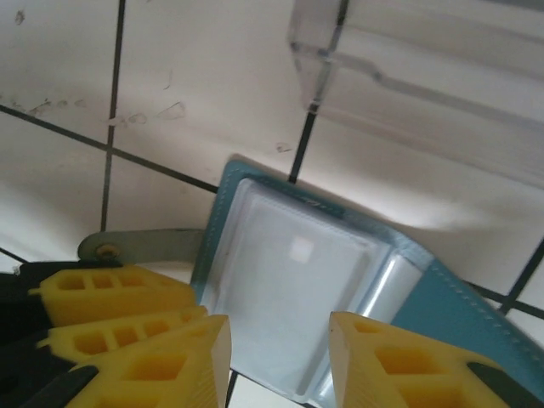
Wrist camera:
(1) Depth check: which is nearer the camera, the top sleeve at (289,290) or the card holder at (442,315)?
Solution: the card holder
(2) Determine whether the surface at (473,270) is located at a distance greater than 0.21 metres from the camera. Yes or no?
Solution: no
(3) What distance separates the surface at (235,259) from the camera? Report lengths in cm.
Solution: 17.0 centimetres
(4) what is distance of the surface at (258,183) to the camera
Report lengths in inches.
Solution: 6.1 inches
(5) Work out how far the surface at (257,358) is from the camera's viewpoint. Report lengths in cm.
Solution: 18.0 centimetres
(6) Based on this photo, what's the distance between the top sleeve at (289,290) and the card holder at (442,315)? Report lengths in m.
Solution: 0.068 metres
